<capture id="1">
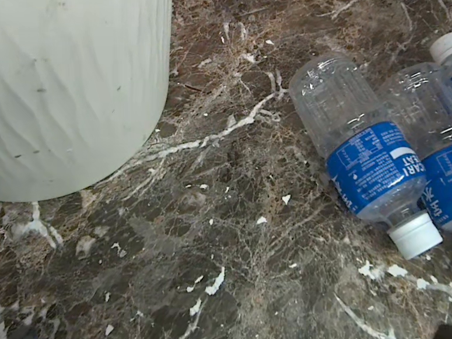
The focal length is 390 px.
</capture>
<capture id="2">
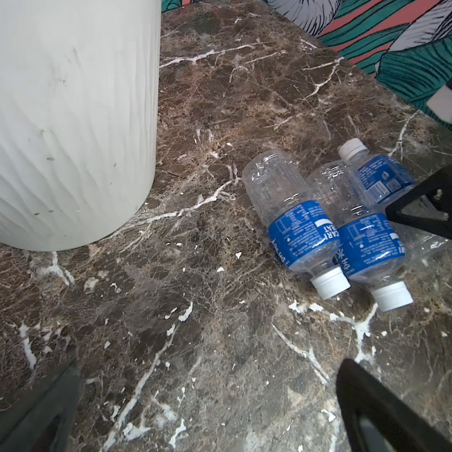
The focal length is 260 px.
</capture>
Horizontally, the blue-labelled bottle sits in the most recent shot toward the right.
